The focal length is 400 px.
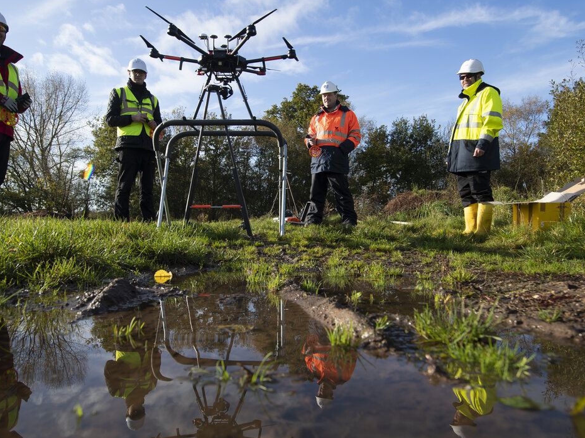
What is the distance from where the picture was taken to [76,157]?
1938 centimetres

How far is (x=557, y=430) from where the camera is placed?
1.02 meters

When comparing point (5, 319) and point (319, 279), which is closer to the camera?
point (5, 319)

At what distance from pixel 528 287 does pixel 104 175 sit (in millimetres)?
18188

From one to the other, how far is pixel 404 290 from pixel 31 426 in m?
2.38

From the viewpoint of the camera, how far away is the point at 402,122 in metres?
22.2

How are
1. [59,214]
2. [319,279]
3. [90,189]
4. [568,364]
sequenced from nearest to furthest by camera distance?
[568,364]
[319,279]
[59,214]
[90,189]

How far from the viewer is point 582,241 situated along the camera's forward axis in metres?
4.46

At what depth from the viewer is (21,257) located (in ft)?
9.48

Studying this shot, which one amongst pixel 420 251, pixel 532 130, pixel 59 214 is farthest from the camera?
pixel 532 130

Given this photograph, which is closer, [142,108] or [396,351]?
[396,351]

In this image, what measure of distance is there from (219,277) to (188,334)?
61.8 inches

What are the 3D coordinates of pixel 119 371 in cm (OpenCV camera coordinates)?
(-64, 57, 142)

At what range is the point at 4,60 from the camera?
456 centimetres

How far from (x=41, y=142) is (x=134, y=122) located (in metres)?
17.2

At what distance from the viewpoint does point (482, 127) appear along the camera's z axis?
18.2 ft

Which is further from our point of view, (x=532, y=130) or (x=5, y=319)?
(x=532, y=130)

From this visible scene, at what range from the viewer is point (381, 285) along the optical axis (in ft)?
9.85

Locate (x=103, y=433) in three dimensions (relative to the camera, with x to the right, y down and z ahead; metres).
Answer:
(-0.50, 0.57, 1.01)

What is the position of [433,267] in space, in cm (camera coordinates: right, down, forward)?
(137, 48, 386)

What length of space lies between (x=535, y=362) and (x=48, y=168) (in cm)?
2219

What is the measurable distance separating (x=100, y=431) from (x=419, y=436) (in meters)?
0.84

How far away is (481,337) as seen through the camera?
5.46 ft
